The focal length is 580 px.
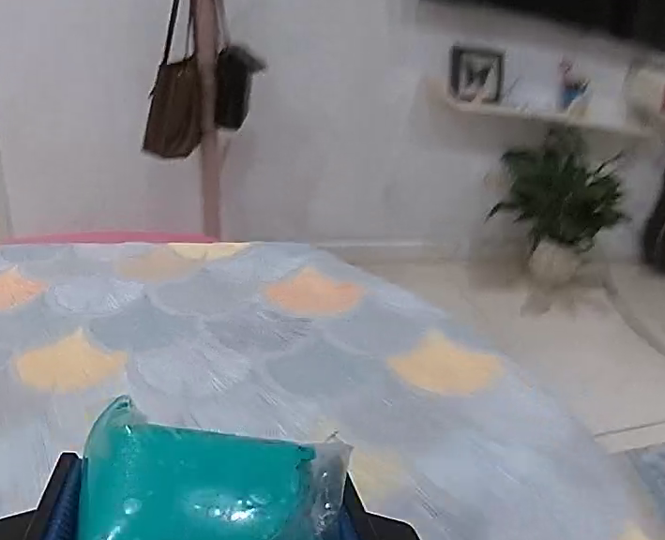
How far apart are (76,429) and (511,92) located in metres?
1.922

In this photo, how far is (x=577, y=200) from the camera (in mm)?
1835

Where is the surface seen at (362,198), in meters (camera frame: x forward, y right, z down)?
(1.920, 0.103, -0.237)

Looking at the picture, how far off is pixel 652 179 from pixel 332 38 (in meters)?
1.480

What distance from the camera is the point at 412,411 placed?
27.5cm

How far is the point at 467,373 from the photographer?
0.998 feet

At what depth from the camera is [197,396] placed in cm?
27.1

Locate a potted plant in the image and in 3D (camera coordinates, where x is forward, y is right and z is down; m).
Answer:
(562, 202), at (1.842, 0.781, -0.235)

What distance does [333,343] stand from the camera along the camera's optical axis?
316mm

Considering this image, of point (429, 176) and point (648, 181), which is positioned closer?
point (429, 176)

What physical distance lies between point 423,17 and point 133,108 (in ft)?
3.066

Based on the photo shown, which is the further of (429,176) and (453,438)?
(429,176)

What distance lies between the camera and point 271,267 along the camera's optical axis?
0.381 meters

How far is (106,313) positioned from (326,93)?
152.3 cm

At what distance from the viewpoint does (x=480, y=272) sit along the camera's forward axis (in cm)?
204.8

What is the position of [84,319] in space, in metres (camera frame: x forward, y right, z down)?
(0.316, -0.144, 0.028)

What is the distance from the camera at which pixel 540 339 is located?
1718 millimetres

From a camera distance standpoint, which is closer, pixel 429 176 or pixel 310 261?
pixel 310 261
